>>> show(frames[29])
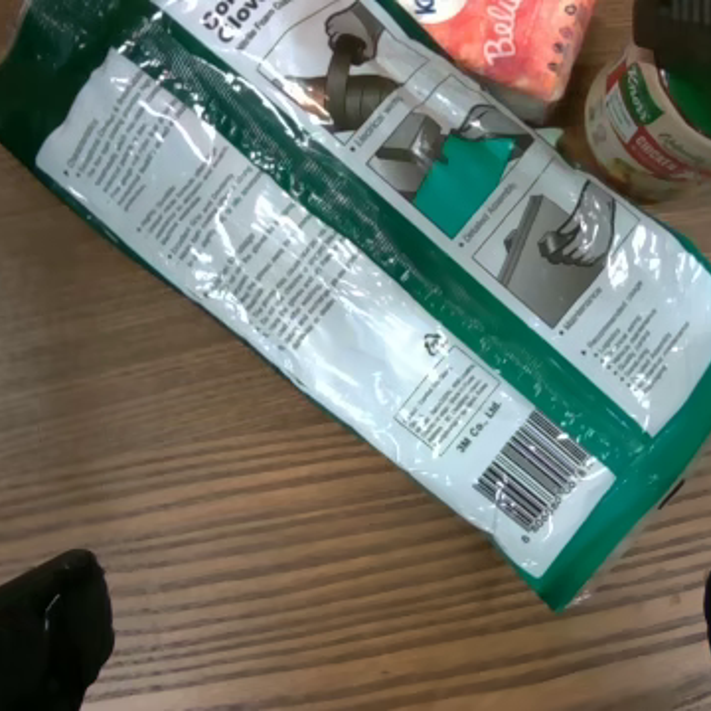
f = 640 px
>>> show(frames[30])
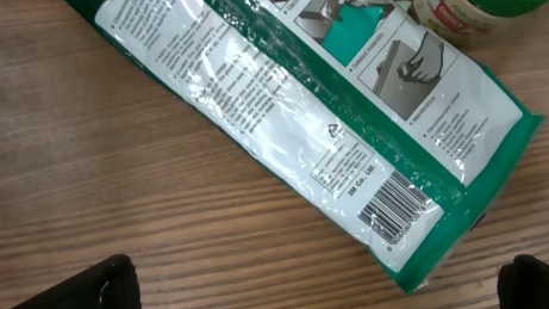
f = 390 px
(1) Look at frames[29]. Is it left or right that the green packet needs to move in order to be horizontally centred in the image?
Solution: left
